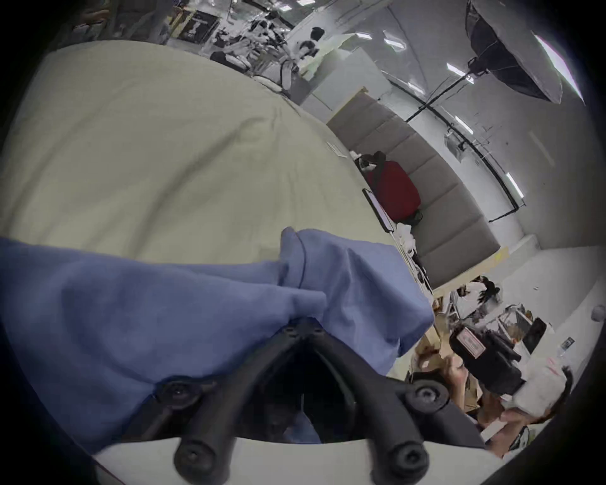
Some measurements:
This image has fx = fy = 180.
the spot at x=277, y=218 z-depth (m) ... 0.178
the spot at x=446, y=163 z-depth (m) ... 0.561
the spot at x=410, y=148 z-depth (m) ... 0.658
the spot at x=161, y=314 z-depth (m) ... 0.063
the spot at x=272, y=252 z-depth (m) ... 0.151
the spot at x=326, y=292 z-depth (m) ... 0.112
